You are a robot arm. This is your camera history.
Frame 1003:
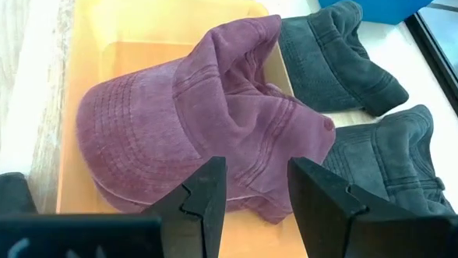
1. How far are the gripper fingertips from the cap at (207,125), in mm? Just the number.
79
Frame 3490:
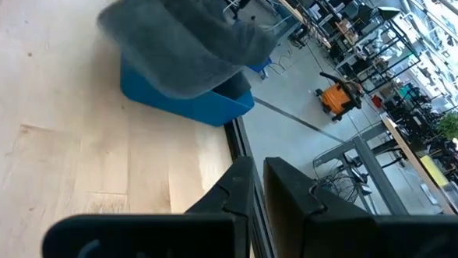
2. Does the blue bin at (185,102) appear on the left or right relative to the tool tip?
left
